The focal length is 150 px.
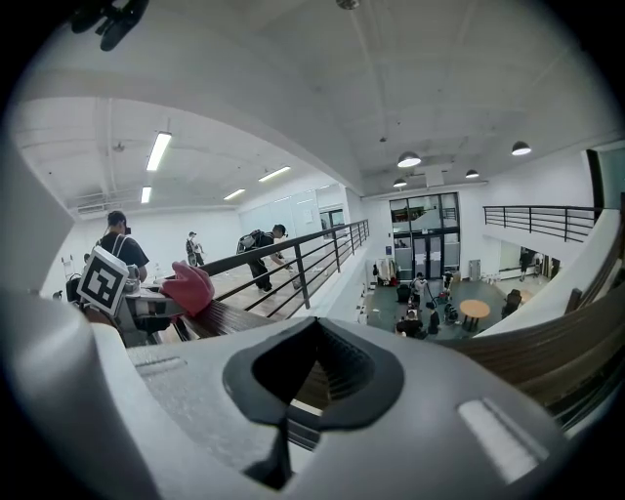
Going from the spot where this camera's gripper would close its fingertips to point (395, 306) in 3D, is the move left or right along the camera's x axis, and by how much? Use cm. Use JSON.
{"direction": "right", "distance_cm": 270.2}

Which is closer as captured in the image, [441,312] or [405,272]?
[441,312]

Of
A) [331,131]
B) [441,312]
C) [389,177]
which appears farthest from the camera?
[389,177]

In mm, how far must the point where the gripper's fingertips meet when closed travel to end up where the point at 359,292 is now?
4284

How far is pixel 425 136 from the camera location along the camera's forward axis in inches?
130.16

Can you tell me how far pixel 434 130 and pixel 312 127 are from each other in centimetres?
396.7

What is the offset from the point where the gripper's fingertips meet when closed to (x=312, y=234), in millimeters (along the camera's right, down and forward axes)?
(-67, -207, 1797)

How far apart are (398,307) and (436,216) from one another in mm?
4914

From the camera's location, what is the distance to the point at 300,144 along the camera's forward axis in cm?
161.5

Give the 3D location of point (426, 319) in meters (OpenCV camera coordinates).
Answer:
(3.699, 2.499, 4.050)

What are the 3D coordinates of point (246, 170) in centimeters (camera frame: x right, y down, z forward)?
(-259.0, -278.0, 471.1)

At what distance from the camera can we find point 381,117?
2.767 meters

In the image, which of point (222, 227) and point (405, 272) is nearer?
point (222, 227)

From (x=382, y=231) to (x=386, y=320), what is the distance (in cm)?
416.2

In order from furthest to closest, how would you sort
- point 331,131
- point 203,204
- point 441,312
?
point 203,204 → point 441,312 → point 331,131

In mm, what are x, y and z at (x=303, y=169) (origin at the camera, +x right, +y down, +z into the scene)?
(-521, -2783, 4930)

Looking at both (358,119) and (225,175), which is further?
(225,175)

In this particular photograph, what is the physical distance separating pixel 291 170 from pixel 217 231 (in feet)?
13.589

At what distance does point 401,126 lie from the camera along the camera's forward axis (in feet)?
9.976

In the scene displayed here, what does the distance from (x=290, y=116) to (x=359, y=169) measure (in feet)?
16.892

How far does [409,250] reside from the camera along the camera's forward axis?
22.301 ft

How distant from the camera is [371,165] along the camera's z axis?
548.6 cm

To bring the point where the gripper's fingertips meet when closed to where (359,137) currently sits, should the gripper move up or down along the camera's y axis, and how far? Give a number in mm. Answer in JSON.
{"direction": "up", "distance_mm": 3233}

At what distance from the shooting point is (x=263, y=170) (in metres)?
4.961

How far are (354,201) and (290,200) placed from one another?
236.1cm

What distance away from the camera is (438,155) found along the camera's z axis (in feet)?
14.120

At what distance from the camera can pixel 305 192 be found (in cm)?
500.0
